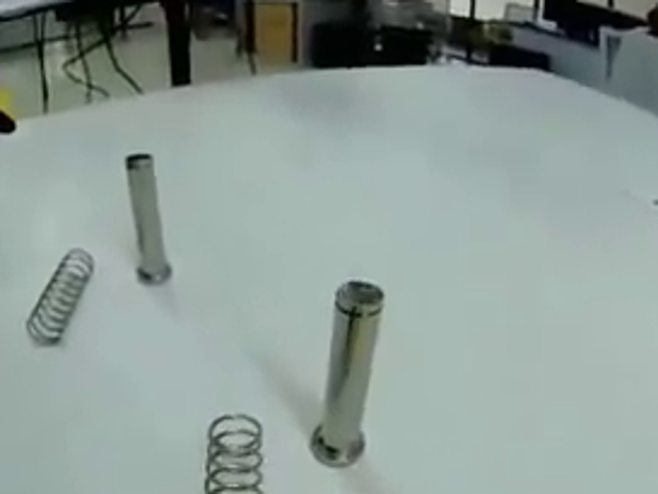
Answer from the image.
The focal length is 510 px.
Is the spot at pixel (468, 287) nearer the camera than the spot at pixel (447, 20), or is it the reverse?

the spot at pixel (468, 287)

Quick check: how far is the spot at pixel (430, 157) from the spot at pixel (625, 145)?

34.9 centimetres

Camera distance of the spot at pixel (430, 157)?

40.4 centimetres

